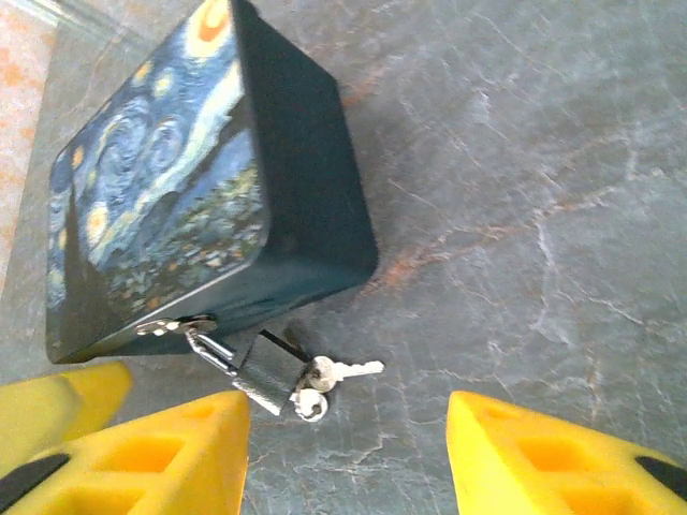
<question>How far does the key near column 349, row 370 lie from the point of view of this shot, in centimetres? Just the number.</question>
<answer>20</answer>
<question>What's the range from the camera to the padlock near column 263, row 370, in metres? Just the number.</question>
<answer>0.20</answer>
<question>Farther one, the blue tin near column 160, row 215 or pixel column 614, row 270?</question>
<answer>blue tin near column 160, row 215</answer>
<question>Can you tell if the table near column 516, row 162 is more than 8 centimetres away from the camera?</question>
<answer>Yes</answer>
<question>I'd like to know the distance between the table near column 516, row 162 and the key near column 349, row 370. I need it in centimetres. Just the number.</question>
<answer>12</answer>
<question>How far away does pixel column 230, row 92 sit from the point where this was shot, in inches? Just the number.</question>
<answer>6</answer>
